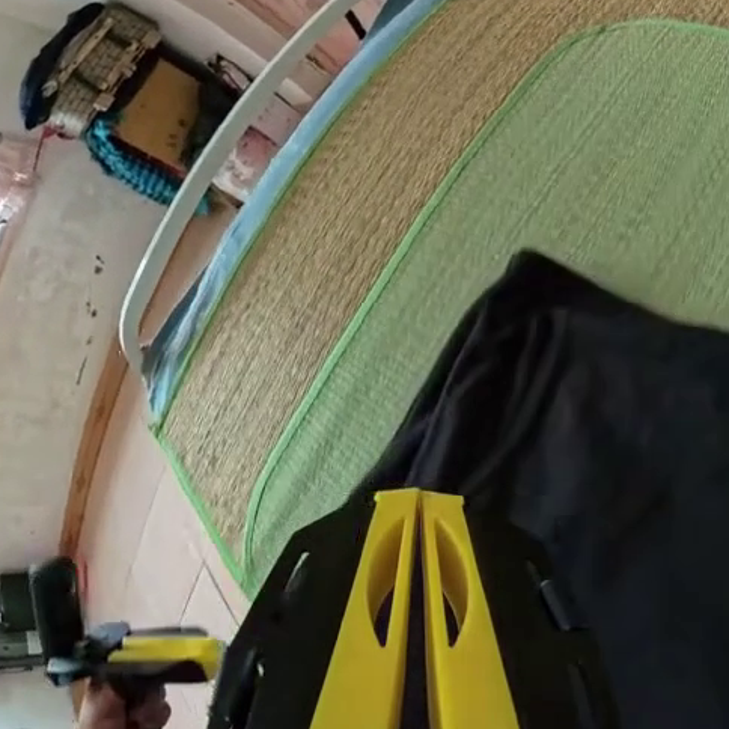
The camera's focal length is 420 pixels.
[request] Say the depth of the point at [455, 470]. Give it in metres. Answer in JSON.
[reply] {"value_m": 0.306}
[request] The point at [545, 457] vs the point at [175, 443]: is the first one nearer the camera? Answer in JSON.
[reply] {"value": true}
[request] Compute the depth of the point at [577, 142] in camera coordinates. Give it in metres. Answer in JSON.
[reply] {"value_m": 0.370}
[request] What's the depth to the point at [247, 283], in metres? Answer in JSON.
[reply] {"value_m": 0.660}
[request] The point at [690, 356] or the point at [74, 369]: which one is farther away from the camera? Answer in JSON.
[reply] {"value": "point at [74, 369]"}
[request] What's the 3D distance the point at [545, 457] to the point at [74, 369], in metres? Answer in JSON.
[reply] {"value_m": 3.296}
